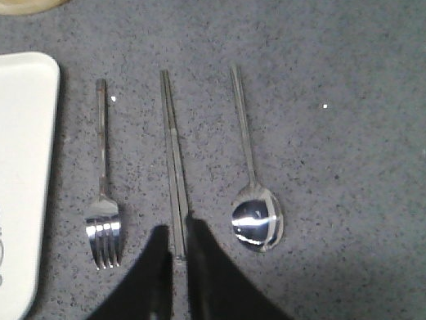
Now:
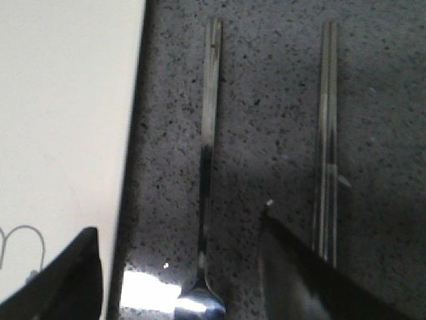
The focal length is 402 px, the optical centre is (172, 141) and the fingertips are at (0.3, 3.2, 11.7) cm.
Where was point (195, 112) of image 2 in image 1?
[94, 123]
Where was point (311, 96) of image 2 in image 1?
[158, 103]
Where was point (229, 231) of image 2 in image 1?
[120, 176]
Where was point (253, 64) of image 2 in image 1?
[125, 95]
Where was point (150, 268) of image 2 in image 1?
[72, 208]
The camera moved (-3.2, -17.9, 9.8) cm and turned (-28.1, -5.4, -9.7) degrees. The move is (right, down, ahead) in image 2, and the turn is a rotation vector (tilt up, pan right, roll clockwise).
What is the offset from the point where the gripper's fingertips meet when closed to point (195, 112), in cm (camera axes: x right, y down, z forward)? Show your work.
Match in image 1: (94, 123)
Lens distortion: small
Without the rotation = (94, 123) rotated by (28.1, 5.4, 9.7) degrees = (147, -107)
Parallax in y = -107 - 112 = -219 px
Pixels from centre = -107 - 141 = -248 px
Depth = (focal length * move down - pixels from centre * move ahead) / parallax = (402 * (-17.9) - (-248) * 9.8) / (-219) = (-7195.8 - (-2430.4)) / (-219) = -4765.4 / (-219) = 21.8 cm
Right of the camera = (x - centre x) * depth / focal length = (195 - 172) * 21.8 / 402 = 1.2 cm
Down from the camera = (y - centre y) * depth / focal length = (112 - 141) * 21.8 / 402 = -1.6 cm
Offset = (right, down, depth) - fingertips = (1.2, -1.6, 21.8) - (0.3, 3.2, 11.7) = (0.9, -4.8, 10.1) cm
Between the fingers? no
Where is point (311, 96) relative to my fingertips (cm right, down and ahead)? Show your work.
Match in image 1: (158, 103)
Lens distortion: small
Without the rotation = (158, 103) rotated by (28.1, 5.4, 9.7) degrees = (225, -123)
Parallax in y = -123 - 96 = -219 px
Pixels from centre = -123 - 141 = -264 px
Depth = (focal length * move down - pixels from centre * move ahead) / parallax = (402 * (-17.9) - (-264) * 9.8) / (-219) = (-7195.8 - (-2587.2)) / (-219) = -4608.6 / (-219) = 21.0 cm
Right of the camera = (x - centre x) * depth / focal length = (311 - 172) * 21.0 / 402 = 7.3 cm
Down from the camera = (y - centre y) * depth / focal length = (96 - 141) * 21.0 / 402 = -2.4 cm
Offset = (right, down, depth) - fingertips = (7.3, -2.4, 21.0) - (0.3, 3.2, 11.7) = (7.0, -5.6, 9.3) cm
Between the fingers? no
